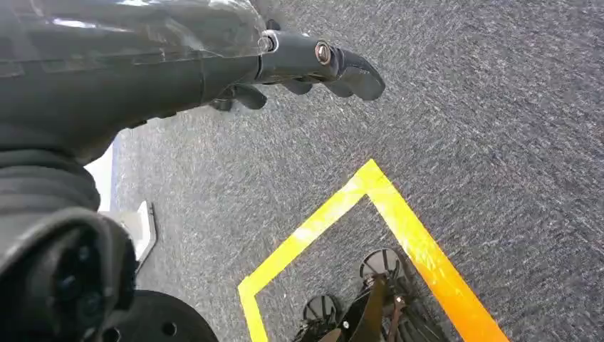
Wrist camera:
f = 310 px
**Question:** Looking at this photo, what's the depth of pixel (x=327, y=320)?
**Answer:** About 54.2 centimetres

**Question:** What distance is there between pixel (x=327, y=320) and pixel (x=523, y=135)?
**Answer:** About 42.9 centimetres

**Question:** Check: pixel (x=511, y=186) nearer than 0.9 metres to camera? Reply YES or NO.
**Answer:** YES

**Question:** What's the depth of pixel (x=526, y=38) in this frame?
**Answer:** About 44.6 centimetres

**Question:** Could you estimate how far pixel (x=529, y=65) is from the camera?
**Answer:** About 43.5 centimetres

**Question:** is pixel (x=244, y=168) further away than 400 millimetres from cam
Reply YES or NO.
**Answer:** YES

